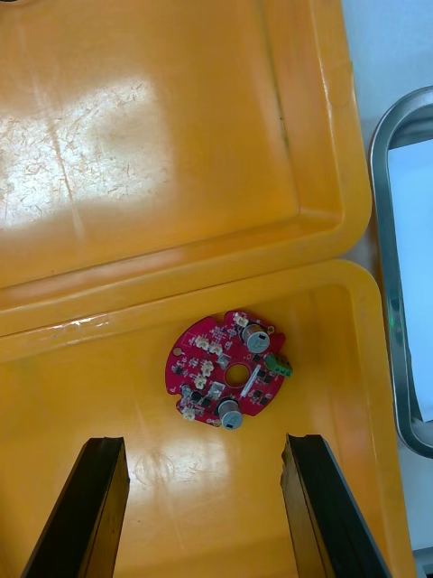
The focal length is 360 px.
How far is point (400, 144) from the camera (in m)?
0.24
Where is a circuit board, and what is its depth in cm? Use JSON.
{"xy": [198, 366], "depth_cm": 25.5}
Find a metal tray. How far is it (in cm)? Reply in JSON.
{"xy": [414, 117], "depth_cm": 21.7}
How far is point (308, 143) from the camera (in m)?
0.20
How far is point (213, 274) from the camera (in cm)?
19.0
